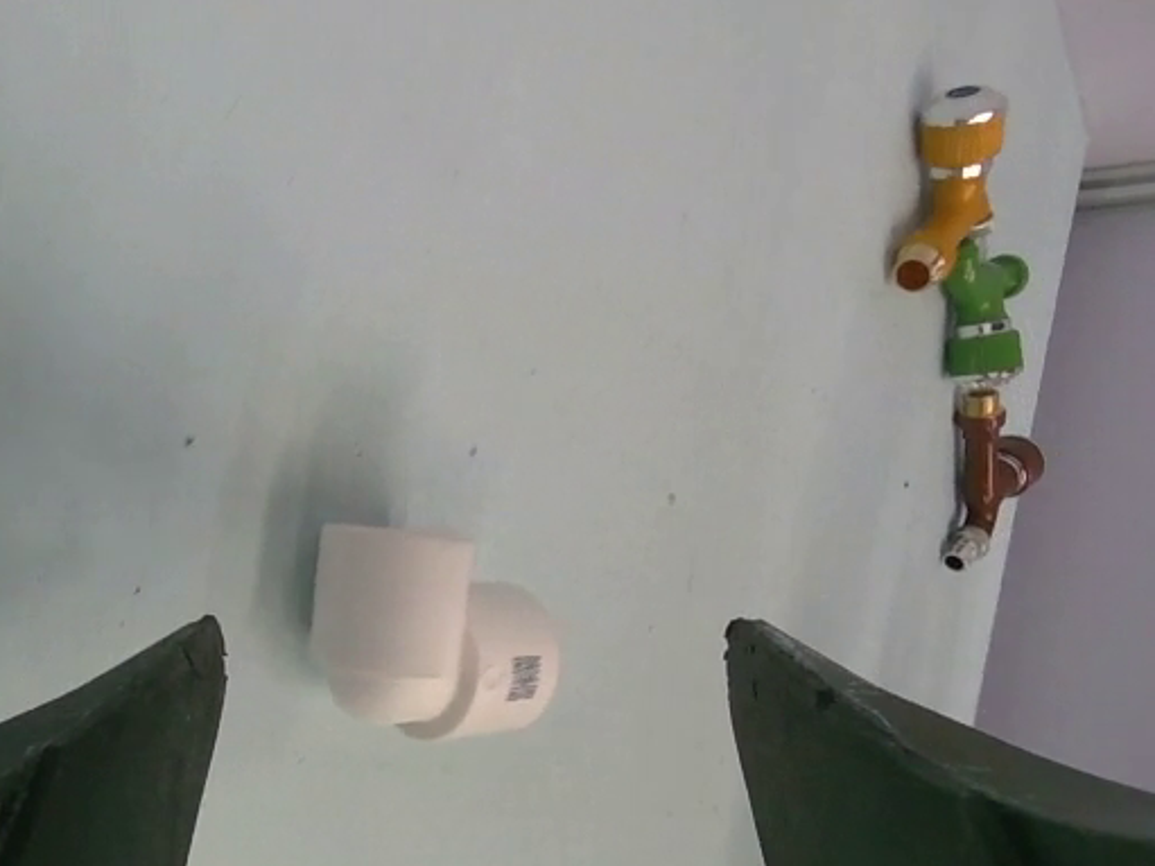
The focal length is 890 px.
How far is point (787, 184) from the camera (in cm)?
35.3
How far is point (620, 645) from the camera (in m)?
0.305
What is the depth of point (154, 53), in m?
0.164
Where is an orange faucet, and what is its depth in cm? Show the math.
Pixel: (961, 127)
Edges: (935, 281), (970, 88)
Span in the image = √((970 - 935)² + (281 - 88)²) = 196 px
True span ≈ 9.5 cm
Depth = focal length × true span / span in the image = 890 × 9.5 / 196 = 43.1 cm
